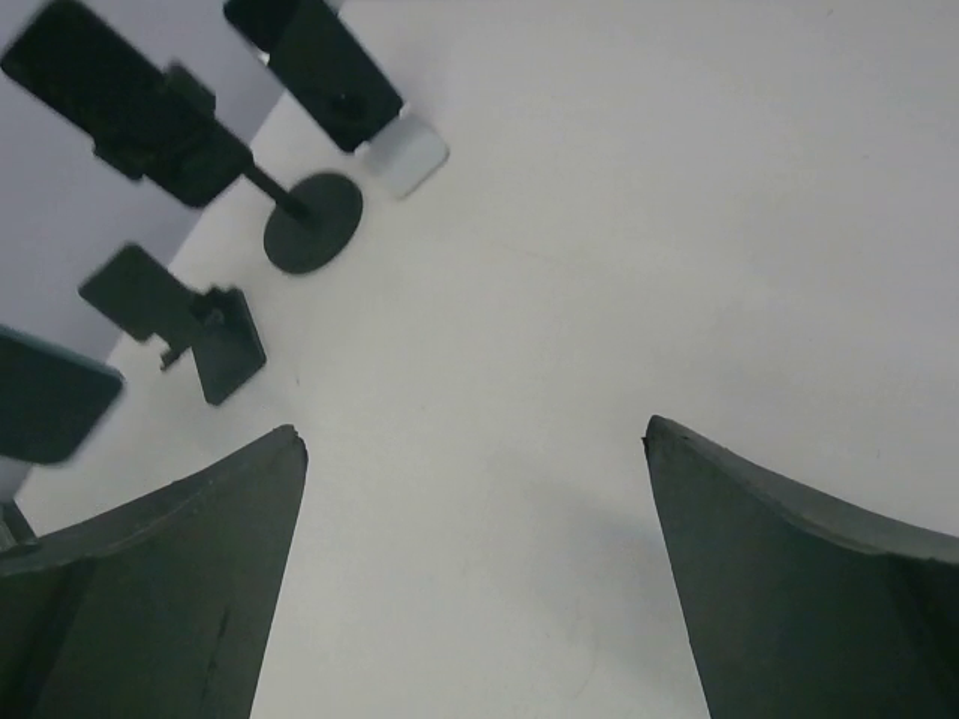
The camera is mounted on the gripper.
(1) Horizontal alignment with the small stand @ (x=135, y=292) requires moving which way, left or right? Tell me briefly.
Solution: Left.
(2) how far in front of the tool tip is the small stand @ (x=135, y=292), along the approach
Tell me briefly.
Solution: 27.2 centimeters along the approach axis.
